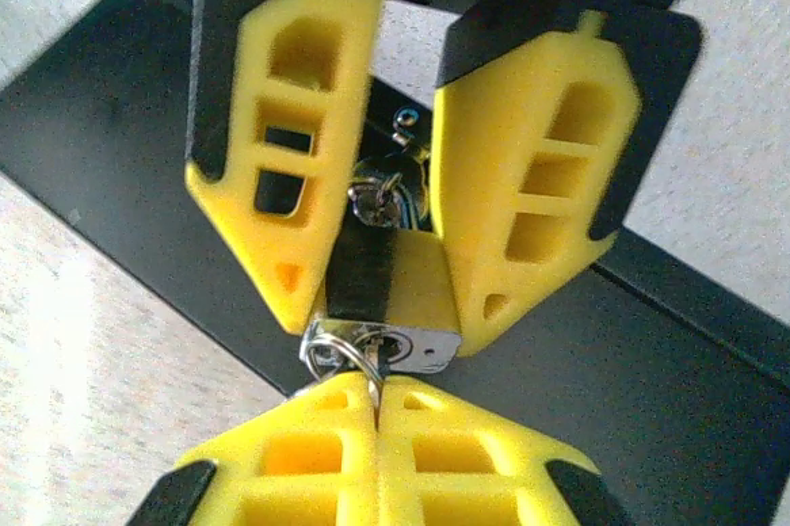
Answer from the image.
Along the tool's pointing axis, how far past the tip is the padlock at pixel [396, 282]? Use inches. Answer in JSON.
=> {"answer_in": 0.8}
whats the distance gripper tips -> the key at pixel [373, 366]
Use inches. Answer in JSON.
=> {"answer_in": 0.3}
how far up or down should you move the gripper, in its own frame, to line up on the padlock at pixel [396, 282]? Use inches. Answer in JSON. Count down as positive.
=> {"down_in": -0.5}
